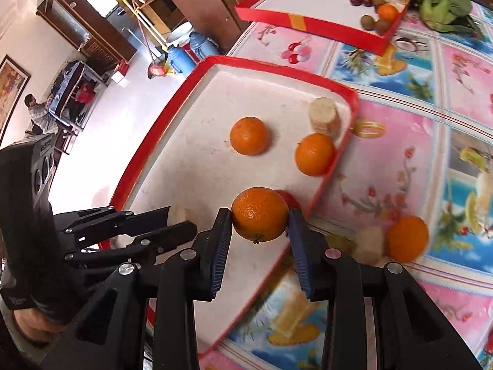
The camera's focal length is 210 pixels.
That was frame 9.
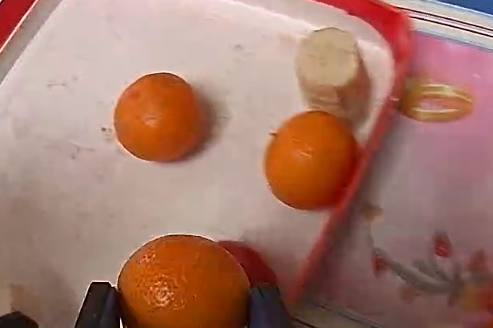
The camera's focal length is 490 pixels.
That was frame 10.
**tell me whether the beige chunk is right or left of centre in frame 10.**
right

